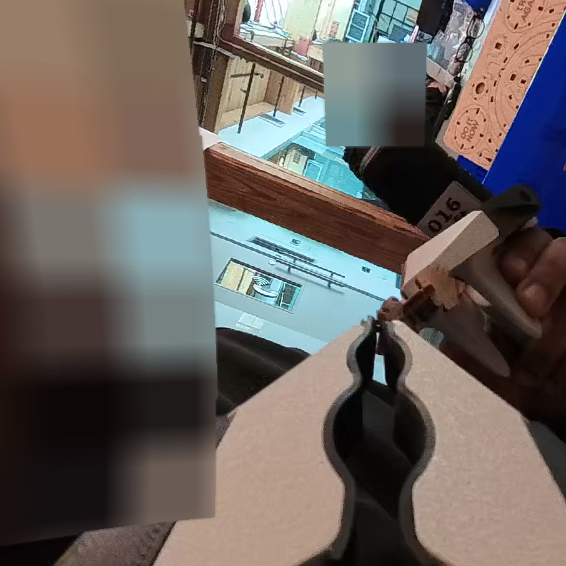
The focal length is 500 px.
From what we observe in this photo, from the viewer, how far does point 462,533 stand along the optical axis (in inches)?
2.51

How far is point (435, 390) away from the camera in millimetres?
96

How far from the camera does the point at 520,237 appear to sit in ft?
0.775

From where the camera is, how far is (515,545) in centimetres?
6.1

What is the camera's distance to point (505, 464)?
0.075m
